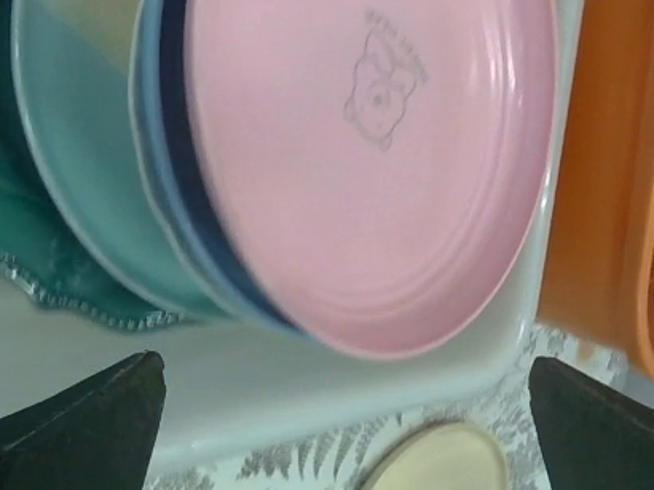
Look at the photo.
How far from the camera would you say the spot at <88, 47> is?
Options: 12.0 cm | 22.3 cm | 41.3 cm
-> 22.3 cm
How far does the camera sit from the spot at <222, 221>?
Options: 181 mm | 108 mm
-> 181 mm
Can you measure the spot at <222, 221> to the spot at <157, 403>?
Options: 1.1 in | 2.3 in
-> 2.3 in
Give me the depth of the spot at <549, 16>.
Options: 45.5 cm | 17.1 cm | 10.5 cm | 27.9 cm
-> 27.9 cm
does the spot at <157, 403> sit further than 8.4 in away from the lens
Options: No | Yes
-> No
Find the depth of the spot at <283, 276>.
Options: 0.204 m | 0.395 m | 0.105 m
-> 0.204 m
